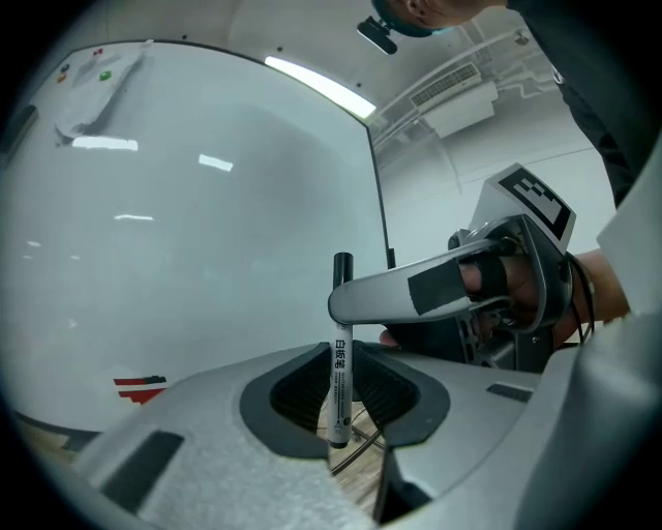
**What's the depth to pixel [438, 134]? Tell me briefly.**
Relative to the camera, pixel [438, 134] sits at a depth of 1729 mm.

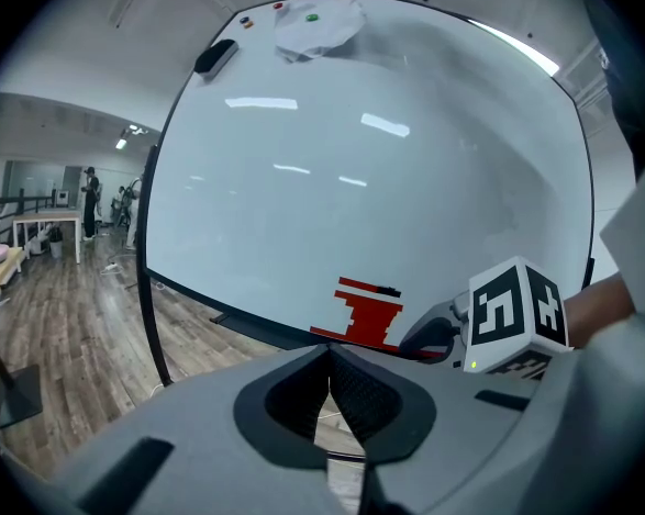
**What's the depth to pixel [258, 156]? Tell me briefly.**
Relative to the camera, pixel [258, 156] sits at a depth of 233 mm.

